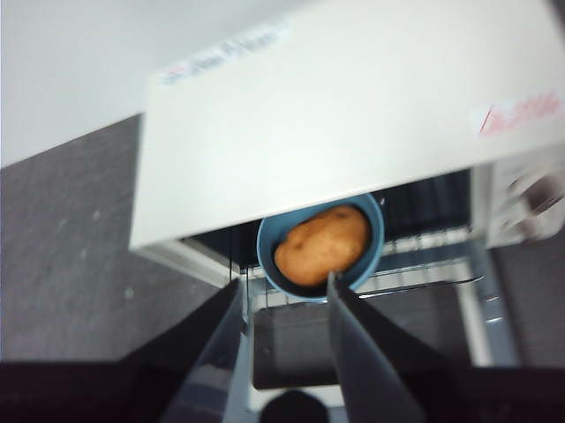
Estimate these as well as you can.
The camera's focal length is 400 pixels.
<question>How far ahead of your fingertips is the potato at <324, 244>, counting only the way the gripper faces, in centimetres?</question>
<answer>19.6 centimetres.</answer>
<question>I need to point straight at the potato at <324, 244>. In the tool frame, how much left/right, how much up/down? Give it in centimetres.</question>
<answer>Right 3.1 centimetres, down 8.0 centimetres.</answer>
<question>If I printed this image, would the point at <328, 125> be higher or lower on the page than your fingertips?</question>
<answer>Higher.</answer>
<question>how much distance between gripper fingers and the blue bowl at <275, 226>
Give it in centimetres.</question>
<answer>24.6 centimetres.</answer>
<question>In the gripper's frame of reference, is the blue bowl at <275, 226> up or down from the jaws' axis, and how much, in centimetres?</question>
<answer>Down 8.0 centimetres.</answer>
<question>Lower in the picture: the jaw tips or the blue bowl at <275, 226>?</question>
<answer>The jaw tips.</answer>
